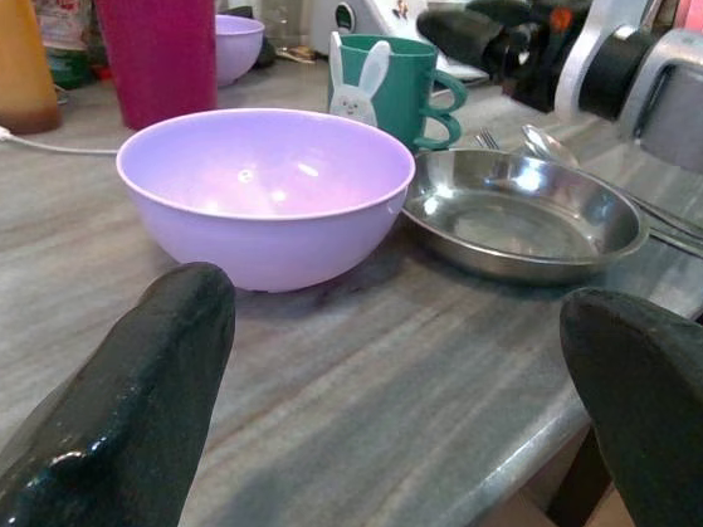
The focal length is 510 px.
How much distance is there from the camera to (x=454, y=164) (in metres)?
0.363

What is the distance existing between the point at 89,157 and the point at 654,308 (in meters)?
0.413

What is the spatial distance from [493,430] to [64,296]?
0.692 ft

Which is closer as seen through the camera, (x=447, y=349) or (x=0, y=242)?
(x=447, y=349)

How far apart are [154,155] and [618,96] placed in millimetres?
244

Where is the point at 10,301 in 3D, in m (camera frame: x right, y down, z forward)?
(-0.164, 0.018, 0.248)

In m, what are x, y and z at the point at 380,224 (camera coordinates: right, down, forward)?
(0.013, -0.018, 0.232)

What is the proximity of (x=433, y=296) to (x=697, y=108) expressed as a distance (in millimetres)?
155

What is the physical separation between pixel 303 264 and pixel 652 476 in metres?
0.165

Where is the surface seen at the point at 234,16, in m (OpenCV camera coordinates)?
(-0.142, -0.301, 0.624)

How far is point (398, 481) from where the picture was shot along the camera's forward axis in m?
0.181

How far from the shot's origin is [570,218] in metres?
0.342

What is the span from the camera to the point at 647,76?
0.246m

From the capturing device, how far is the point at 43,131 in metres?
0.434

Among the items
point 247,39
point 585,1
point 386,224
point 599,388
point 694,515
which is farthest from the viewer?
point 247,39

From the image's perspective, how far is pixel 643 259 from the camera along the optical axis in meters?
0.324

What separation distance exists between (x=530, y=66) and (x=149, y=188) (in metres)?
0.217

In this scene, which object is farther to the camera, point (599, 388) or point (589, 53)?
point (589, 53)

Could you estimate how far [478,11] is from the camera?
0.310m

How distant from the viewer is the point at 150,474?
6.4 cm

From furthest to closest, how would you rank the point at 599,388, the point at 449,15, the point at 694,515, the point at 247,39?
the point at 247,39 → the point at 449,15 → the point at 599,388 → the point at 694,515

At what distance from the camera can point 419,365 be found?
9.05 inches

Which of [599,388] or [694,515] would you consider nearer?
[694,515]
